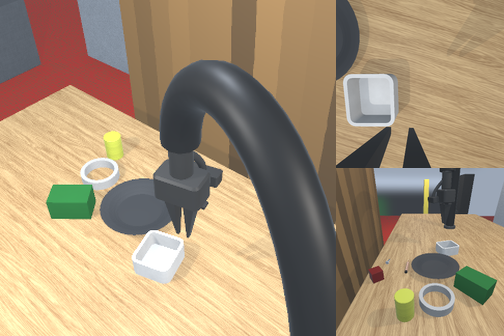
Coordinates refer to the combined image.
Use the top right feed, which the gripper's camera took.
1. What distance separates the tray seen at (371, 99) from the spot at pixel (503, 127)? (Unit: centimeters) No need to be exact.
approx. 28 cm
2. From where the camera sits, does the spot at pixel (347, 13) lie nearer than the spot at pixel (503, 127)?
yep
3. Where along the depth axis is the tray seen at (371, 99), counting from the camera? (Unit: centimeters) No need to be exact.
approx. 22 cm
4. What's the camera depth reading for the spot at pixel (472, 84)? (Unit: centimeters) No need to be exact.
approx. 22 cm
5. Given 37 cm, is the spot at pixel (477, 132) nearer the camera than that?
yep
